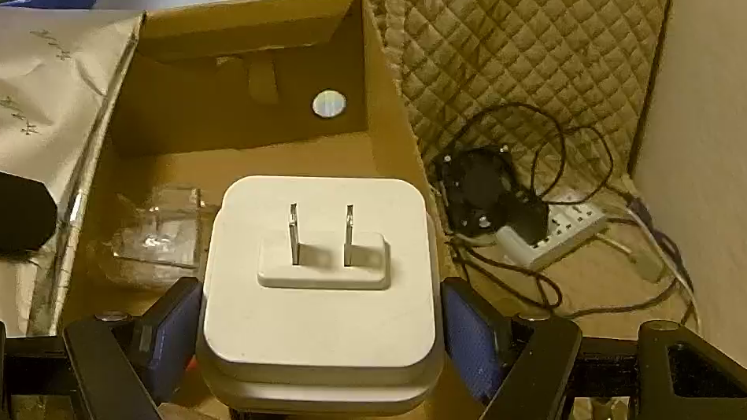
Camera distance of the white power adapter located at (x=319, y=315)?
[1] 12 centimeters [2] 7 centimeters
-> [1]
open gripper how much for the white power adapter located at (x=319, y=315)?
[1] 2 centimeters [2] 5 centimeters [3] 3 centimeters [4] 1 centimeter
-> [2]
